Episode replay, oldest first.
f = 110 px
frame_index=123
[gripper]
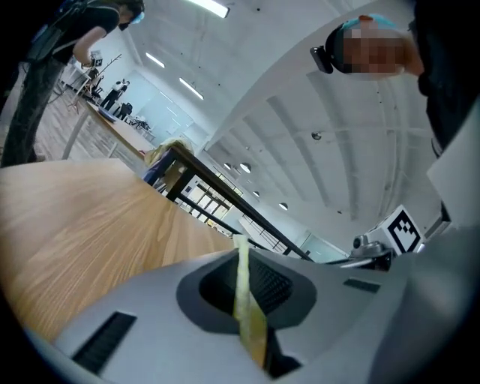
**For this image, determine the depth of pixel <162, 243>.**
Depth: 26.1 cm.

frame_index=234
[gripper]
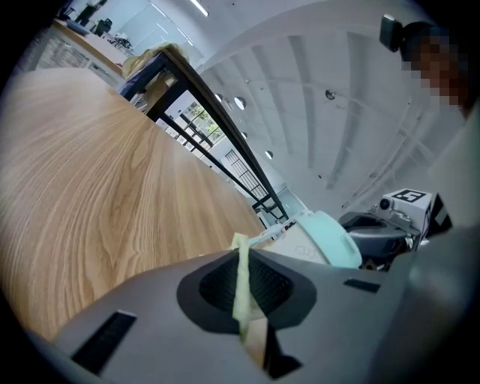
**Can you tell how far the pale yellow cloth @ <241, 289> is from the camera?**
It's about 8.7 cm away.

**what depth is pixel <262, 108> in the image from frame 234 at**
That's 410.4 cm.

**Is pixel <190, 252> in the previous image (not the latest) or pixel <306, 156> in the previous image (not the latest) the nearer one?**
It's pixel <190, 252> in the previous image (not the latest).

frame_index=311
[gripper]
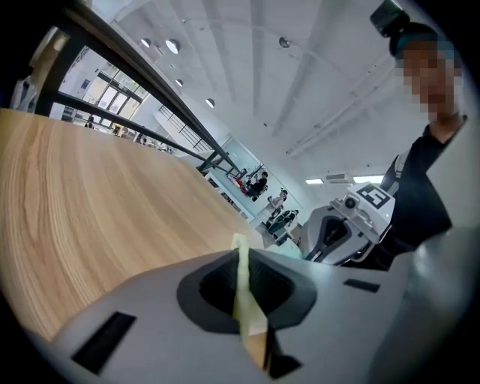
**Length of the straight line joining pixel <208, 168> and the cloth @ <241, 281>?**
Roughly 133.3 cm.

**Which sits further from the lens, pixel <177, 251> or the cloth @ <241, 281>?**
Pixel <177, 251> lies farther out.

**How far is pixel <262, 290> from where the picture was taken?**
Depth: 7.3 cm.

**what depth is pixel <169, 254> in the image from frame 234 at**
About 13.3 cm from the camera.

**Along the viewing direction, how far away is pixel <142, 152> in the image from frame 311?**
That's 33.7 cm.

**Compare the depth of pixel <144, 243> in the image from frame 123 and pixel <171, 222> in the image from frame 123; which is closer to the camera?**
Pixel <144, 243> in the image from frame 123.

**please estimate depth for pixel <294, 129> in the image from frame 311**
Roughly 340.7 cm.

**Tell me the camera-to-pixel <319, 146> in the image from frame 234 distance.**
Pixel <319, 146> in the image from frame 234 sits about 331.4 cm away.

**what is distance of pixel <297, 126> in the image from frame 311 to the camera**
Maybe 319.6 cm.

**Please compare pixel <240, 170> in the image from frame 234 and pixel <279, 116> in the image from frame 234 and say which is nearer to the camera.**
Pixel <279, 116> in the image from frame 234 is closest.

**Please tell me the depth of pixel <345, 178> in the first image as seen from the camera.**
The depth is 265.4 cm.

